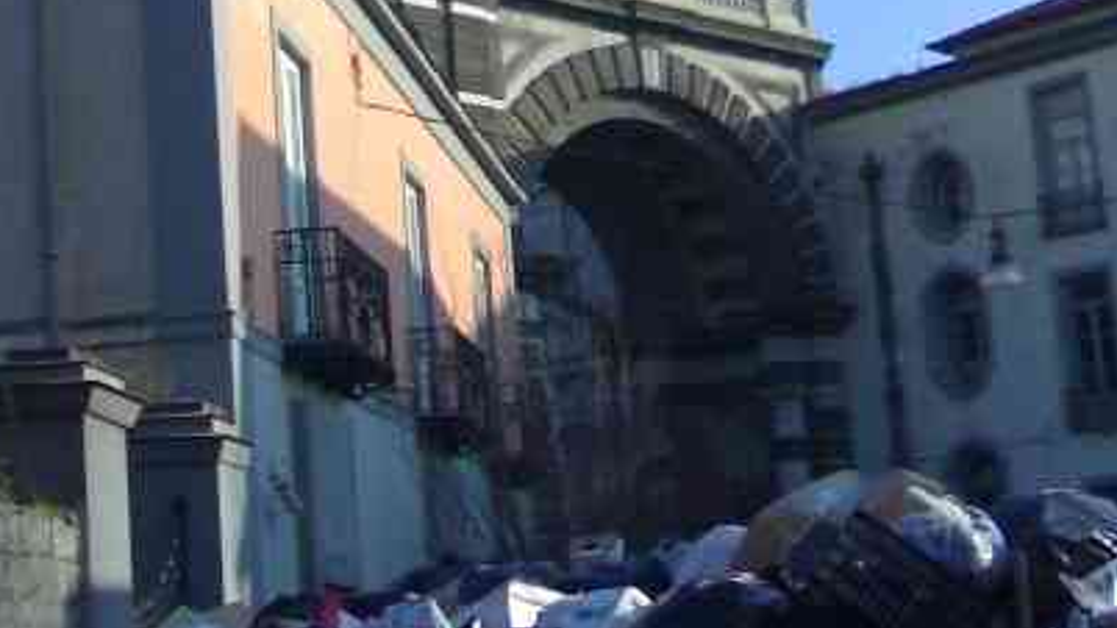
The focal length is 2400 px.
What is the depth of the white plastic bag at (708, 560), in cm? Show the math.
Opposite edges: (671, 588), (746, 528)
Physical size ≈ 34.8 cm
Size in pixels = √((746 - 671)² + (588 - 528)²) = 96 px
Depth = focal length · physical size / size in pixels = 2400 · 34.8 / 96 = 870.0 cm
